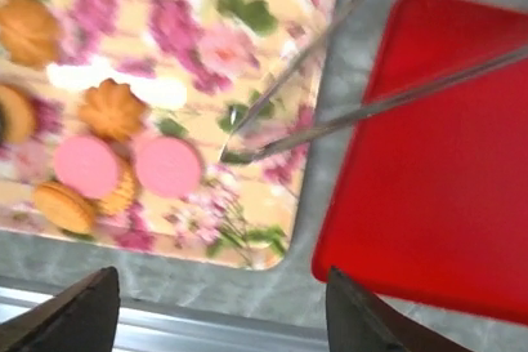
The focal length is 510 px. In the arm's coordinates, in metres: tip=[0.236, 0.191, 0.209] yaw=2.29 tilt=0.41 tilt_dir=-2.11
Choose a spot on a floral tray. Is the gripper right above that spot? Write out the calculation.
Floral tray: pixel (178, 8)
Spot straight below the gripper: (272, 107)
Gap right in the picture ≈ -0.057 m
Gap up in the picture ≈ 0.058 m
Picture right, in the arm's axes = (cos(yaw), sin(yaw)) = (cos(2.29), sin(2.29)) = (-0.659, 0.752)
Picture up, in the arm's axes = (-sin(yaw), cos(yaw)) = (-0.752, -0.659)
Move = gap right × picture right + gap up × picture up = -0.057 × (-0.659, 0.752) + 0.058 × (-0.752, -0.659) = (-0.006, -0.081) m
Goal = tip + move = (0.236, 0.191) + (-0.006, -0.081) = (0.230, 0.110) m
Distance to move = √((-0.006)² + (-0.081)²) = 0.081 m
Lined up (within 0.02 m)? 0.081 ≥ 0.02, so no
